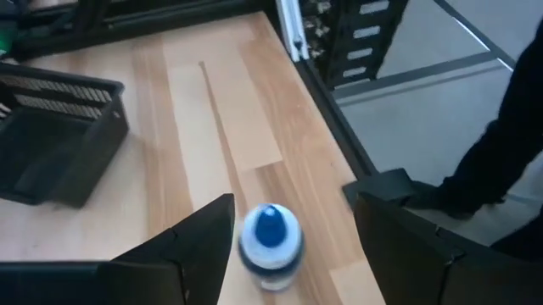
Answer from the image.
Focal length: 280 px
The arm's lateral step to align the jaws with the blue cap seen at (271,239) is 1.1 centimeters left.
